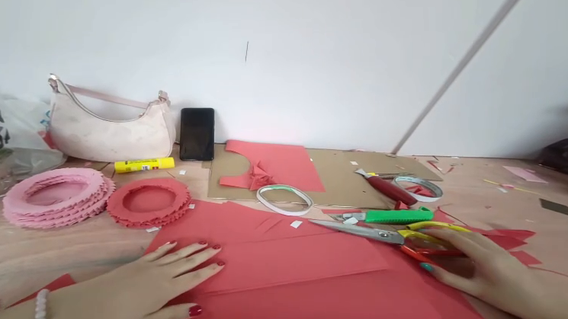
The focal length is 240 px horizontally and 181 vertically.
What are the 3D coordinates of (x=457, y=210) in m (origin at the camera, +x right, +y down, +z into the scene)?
(0.300, 0.121, 0.525)

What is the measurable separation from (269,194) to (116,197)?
0.850 feet

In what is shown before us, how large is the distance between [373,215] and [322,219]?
0.09 metres

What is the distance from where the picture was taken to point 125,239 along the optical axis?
0.29 metres

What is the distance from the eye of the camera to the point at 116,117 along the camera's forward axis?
47.0cm

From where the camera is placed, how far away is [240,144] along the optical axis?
586 millimetres

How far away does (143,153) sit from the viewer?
0.43 metres

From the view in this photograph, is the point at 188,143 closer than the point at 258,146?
Yes

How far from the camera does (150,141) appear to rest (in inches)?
16.76

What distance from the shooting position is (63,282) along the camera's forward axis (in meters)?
0.22

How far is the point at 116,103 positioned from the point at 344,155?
0.56 meters

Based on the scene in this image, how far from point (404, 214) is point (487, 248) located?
0.12 metres

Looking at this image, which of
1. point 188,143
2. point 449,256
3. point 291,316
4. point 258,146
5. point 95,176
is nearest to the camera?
point 291,316

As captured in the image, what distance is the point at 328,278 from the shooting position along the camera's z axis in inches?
12.23

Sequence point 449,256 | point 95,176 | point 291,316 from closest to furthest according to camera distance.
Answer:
point 291,316, point 95,176, point 449,256

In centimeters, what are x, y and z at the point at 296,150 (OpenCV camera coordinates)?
(2.6, -2.9, 61.6)

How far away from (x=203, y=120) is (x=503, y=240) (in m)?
0.57

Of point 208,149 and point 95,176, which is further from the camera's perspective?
point 208,149

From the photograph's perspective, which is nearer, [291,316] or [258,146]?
[291,316]

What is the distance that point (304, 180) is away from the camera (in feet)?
1.66

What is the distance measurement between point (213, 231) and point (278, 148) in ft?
1.10

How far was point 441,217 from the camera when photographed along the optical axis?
1.627 ft

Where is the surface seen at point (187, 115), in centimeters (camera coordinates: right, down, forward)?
(-21.7, -13.4, 50.7)
